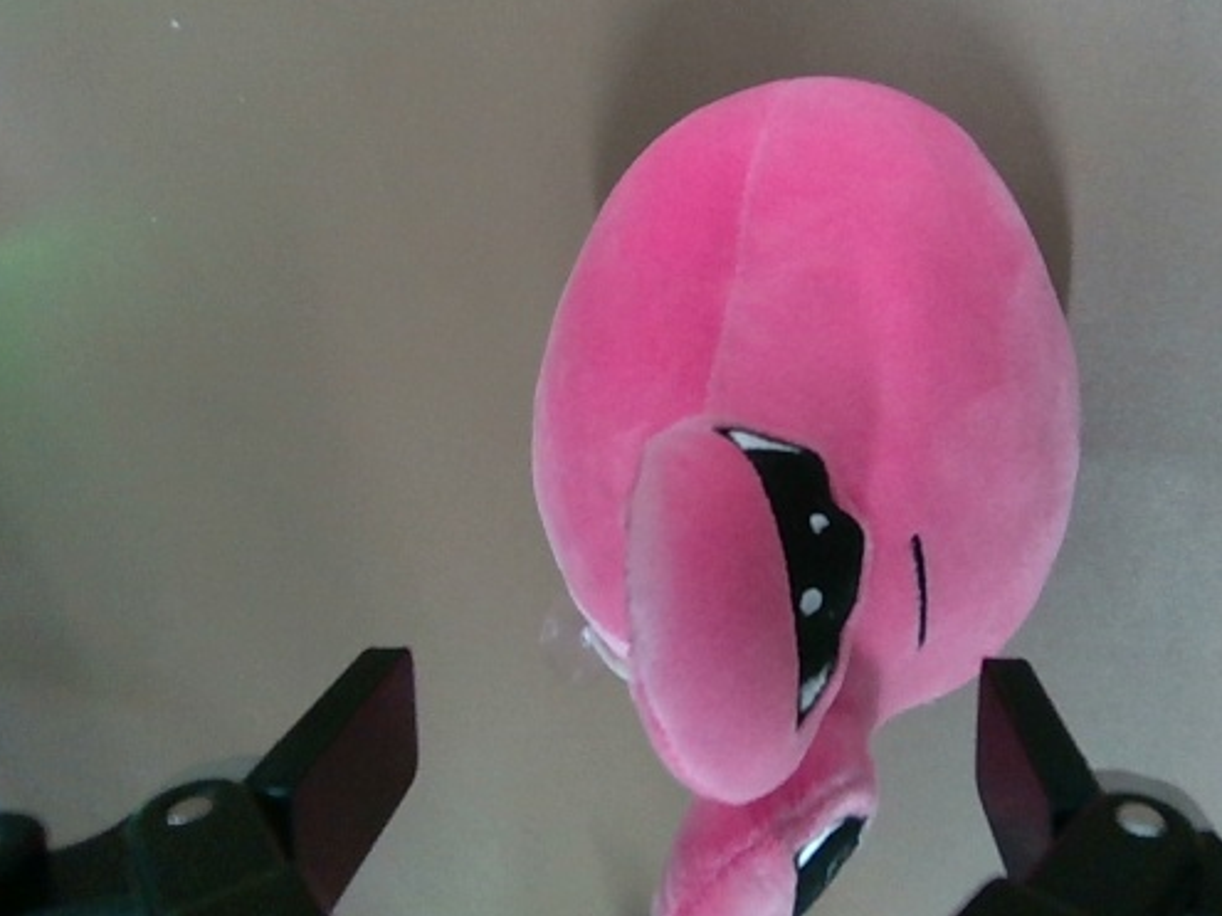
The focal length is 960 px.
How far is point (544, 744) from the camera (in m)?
0.48
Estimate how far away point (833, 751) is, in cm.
20.2
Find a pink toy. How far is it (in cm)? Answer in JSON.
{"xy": [776, 583], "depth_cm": 15.9}
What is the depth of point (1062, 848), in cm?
10.1
